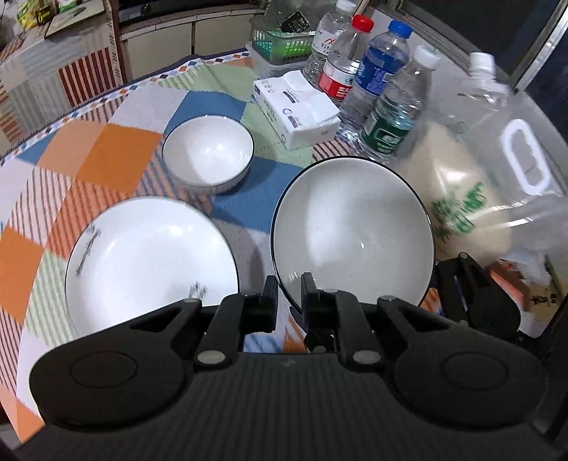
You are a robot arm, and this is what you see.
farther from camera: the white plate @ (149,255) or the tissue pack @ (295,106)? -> The tissue pack.
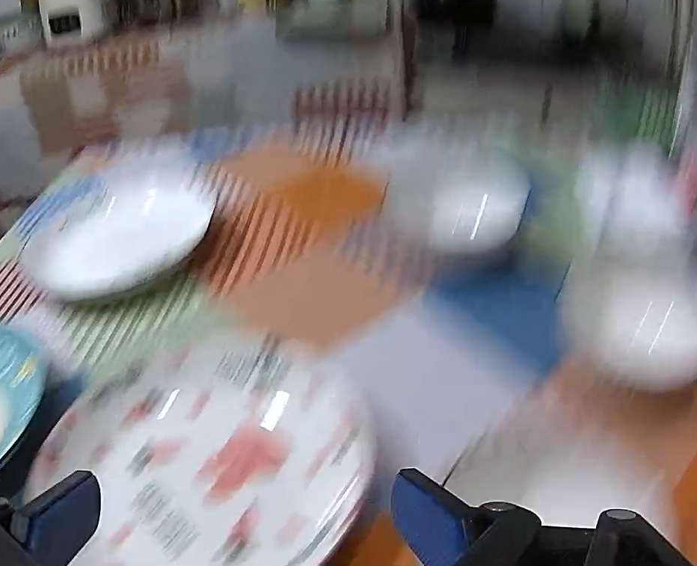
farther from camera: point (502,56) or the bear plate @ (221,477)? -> Point (502,56).
